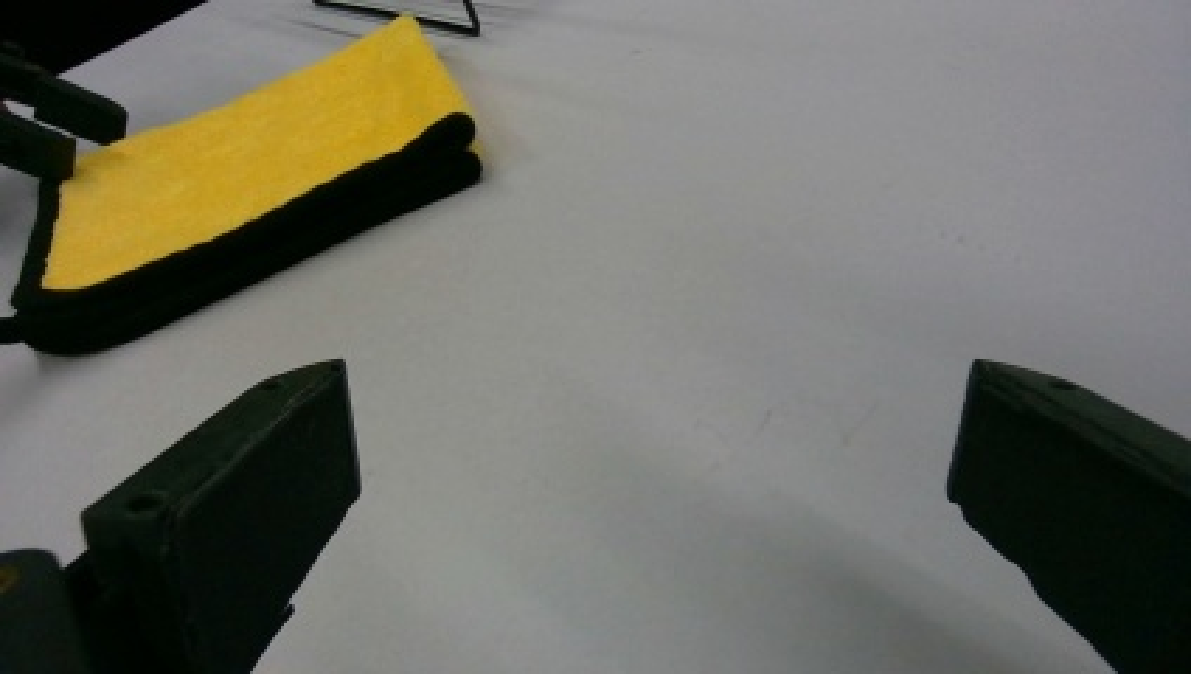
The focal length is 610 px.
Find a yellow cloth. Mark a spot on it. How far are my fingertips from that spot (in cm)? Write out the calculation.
Where the fingertips would meet: at (642, 372), depth ~ 11.2 cm
Yellow cloth: at (164, 189), depth ~ 28.1 cm
Ahead = object depth - fingertip depth = 28.1 - 11.2 = 16.9 cm
Right of the fingertips ~ -20.8 cm
Down from the fingertips ~ -7.5 cm
Straight-line distance = sqrt(ahead**2 + right**2 + down**2) = sqrt(16.9**2 + (-20.8)**2 + (-7.5)**2) = 27.8 cm
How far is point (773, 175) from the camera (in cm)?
21.0
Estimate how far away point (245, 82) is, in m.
0.382
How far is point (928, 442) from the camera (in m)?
0.138
